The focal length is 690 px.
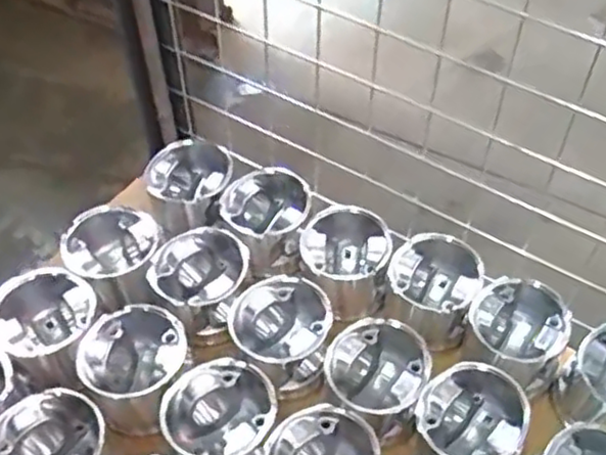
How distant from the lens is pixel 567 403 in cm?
63.6

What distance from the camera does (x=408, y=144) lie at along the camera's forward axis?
2.177 ft

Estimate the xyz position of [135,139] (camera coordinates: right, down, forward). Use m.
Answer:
(-0.330, -0.173, 1.423)

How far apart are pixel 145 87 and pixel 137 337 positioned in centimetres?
30.3

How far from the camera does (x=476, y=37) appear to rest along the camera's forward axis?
544 mm

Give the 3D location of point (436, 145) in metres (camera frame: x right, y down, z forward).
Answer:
(0.126, -0.077, 0.641)

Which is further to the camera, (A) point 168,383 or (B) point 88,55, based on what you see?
(B) point 88,55

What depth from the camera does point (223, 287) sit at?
2.258 feet

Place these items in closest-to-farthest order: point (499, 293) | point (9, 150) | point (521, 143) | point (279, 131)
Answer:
point (521, 143), point (499, 293), point (279, 131), point (9, 150)

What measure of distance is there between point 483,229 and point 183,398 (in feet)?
1.06

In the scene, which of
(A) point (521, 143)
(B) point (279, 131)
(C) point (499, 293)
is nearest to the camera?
(A) point (521, 143)

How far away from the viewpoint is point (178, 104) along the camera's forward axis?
82.9 cm

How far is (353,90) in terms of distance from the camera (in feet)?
2.17

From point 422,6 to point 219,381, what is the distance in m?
0.36

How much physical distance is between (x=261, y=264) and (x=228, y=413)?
6.79 inches

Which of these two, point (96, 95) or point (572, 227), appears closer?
point (572, 227)

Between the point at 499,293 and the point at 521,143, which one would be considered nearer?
the point at 521,143

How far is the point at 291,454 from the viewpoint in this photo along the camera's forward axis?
573 mm

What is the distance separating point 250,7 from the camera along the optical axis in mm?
671

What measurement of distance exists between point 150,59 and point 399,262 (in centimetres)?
35.9

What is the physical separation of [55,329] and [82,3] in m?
1.20

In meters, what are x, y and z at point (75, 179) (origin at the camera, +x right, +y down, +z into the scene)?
(-0.440, -0.092, 1.404)

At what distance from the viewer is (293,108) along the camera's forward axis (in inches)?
28.44
